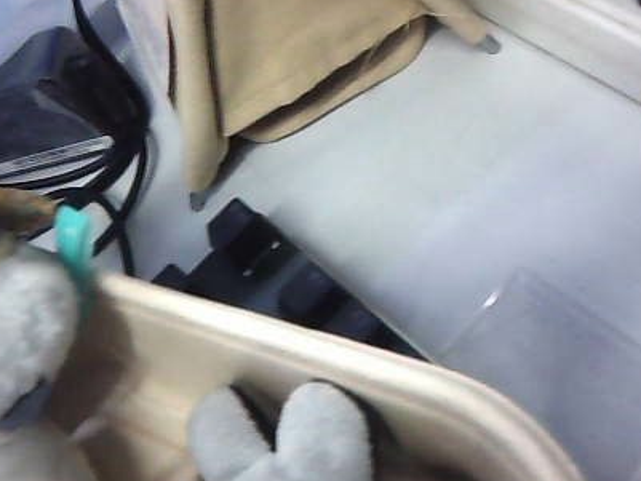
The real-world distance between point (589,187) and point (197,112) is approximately 0.13 meters.
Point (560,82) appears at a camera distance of 0.26 meters.
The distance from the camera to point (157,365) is 0.18 meters.
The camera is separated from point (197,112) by 0.25 meters.
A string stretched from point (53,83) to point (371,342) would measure 0.17 meters.
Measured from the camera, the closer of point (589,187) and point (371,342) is point (371,342).
